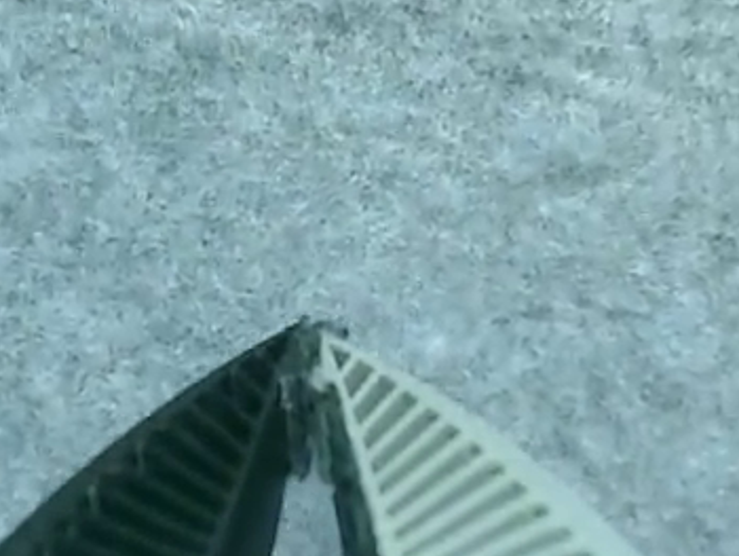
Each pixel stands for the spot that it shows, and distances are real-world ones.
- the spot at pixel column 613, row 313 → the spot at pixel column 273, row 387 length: 0.065 metres
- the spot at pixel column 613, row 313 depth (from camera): 0.158 metres
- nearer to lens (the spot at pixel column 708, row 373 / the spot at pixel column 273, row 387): the spot at pixel column 273, row 387
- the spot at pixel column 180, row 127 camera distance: 0.161 metres
